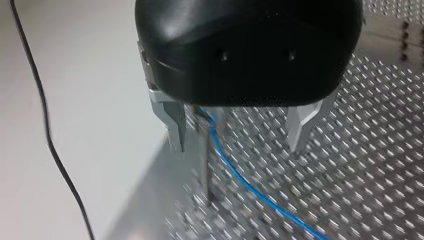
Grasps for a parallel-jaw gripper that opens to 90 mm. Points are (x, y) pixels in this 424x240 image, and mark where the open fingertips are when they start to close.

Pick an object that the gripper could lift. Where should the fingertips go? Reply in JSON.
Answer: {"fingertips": [[23, 68], [48, 61]]}

